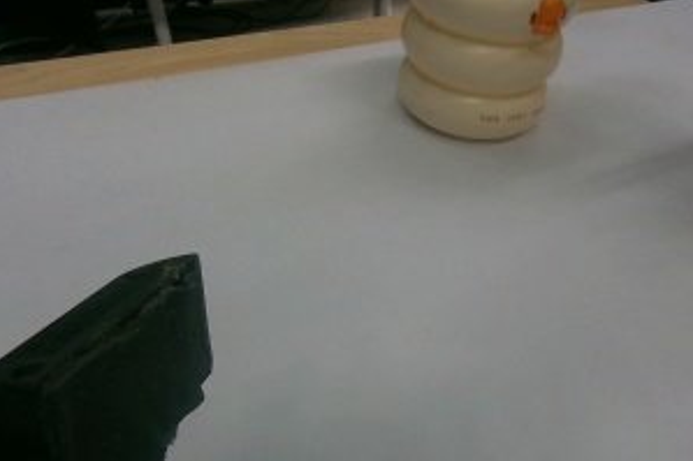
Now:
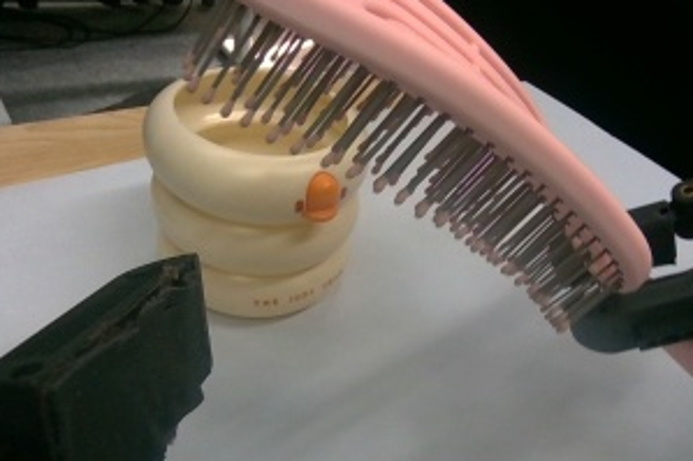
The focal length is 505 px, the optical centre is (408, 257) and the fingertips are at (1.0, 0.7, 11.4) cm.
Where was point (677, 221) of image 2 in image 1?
out of view
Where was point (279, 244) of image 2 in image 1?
[509, 59]
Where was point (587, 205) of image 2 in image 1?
out of view
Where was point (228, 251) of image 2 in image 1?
[468, 67]
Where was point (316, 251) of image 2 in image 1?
[533, 73]
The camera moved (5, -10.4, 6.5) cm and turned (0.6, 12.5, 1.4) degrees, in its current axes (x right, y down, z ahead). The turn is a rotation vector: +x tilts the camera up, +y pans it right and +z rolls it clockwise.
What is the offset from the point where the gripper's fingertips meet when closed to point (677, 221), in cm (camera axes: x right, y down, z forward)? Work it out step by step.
In image 1: out of view, so can't triangulate
Depth ≈ 16.5 cm
Right of the camera = (x - centre x) * depth / focal length = (677 - 408) * 16.5 / 505 = 8.8 cm
Down from the camera = (y - centre y) * depth / focal length = (221 - 257) * 16.5 / 505 = -1.2 cm
From the fingertips = (right, down, depth) - fingertips = (8.8, -1.2, 16.5) - (1.0, 0.7, 11.4) = (7.8, -1.9, 5.1) cm
Is that point where the fingertips would close? no
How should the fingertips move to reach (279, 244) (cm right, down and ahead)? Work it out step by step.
In image 1: (509, 59)
Lens distortion: small
With the camera's turn undone = (509, 59) rotated by (-0.6, -12.5, -1.4) degrees = (393, 68)
Parallax in y = 68 - 244 = -176 px
Pixels from centre = 68 - 257 = -189 px
Depth = (focal length * move down - pixels from centre * move ahead) / parallax = (505 * (-10.4) - (-189) * 6.5) / (-176) = (-5252 - (-1228.5)) / (-176) = -4023.5 / (-176) = 22.9 cm
Right of the camera = (x - centre x) * depth / focal length = (279 - 408) * 22.9 / 505 = -5.8 cm
Down from the camera = (y - centre y) * depth / focal length = (244 - 257) * 22.9 / 505 = -0.6 cm
From the fingertips = (right, down, depth) - fingertips = (-5.8, -0.6, 22.9) - (1.0, 0.7, 11.4) = (-6.8, -1.3, 11.5) cm
Is that point where the fingertips would close? no
